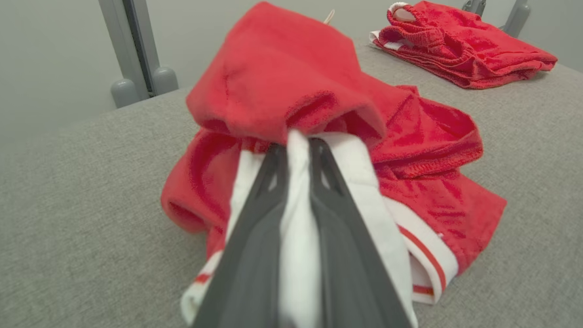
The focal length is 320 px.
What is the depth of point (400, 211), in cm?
15.7
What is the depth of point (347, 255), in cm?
6.6
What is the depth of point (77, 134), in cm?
25.0
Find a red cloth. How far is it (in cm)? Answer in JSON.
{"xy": [458, 46], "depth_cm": 33.2}
